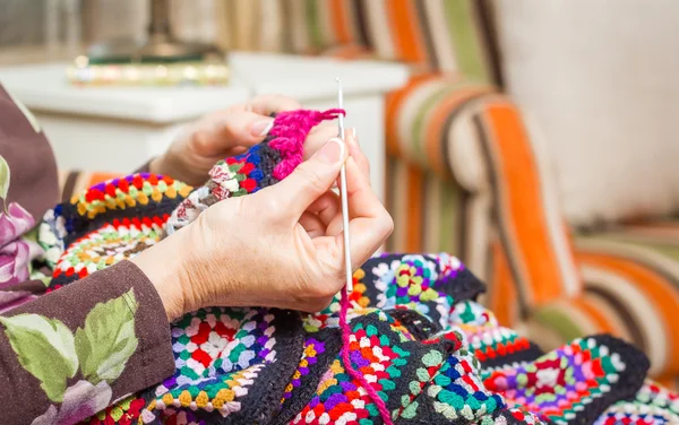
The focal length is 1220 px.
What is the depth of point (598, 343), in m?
0.901
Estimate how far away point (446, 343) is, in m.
0.769
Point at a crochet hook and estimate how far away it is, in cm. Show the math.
Location: (345, 197)
Edges: (338, 77), (350, 292)
Size in pixels = √((350 - 338)² + (292 - 77)²) = 215 px
Real size ≈ 13.5 cm
Distance from the camera = focal length × real size / size in pixels = 1220 × 13.5 / 215 = 76.6 cm
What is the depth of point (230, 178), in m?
0.806
